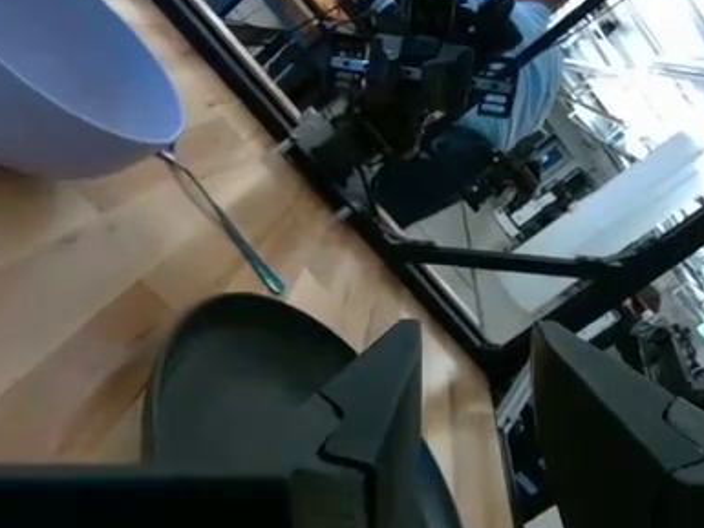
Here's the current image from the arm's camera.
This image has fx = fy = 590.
Operator: Compute the lateral displacement of the black plate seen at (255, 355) from the center of the fingertips.
Robot: To be in line with the black plate, the fingertips should slide 5.0 inches left.
Operator: With 20 inches more along my pointing direction, would I still be short of the black plate? Reply YES or NO.
Robot: NO.
Operator: Before grasping, in my camera's picture, do I need to go up or down to point straight at the black plate?
Robot: Going by the hand-eye camera, the hand must shift toward the black plate down.
